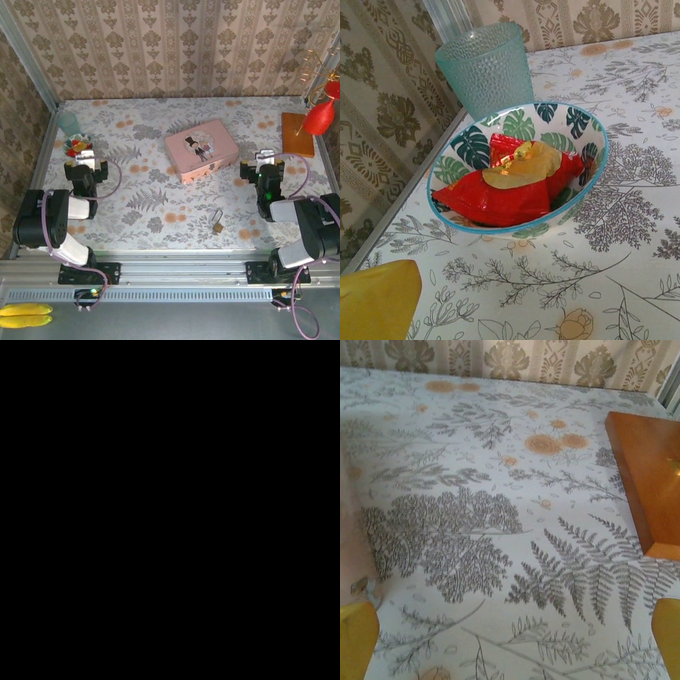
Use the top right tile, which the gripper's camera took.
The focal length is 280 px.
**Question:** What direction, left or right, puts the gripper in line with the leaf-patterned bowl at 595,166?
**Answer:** right

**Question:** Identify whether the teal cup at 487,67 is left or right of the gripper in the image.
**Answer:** left

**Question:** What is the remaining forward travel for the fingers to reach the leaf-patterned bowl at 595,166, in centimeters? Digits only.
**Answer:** 8.4

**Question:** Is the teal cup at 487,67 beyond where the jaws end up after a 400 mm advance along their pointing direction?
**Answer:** No.

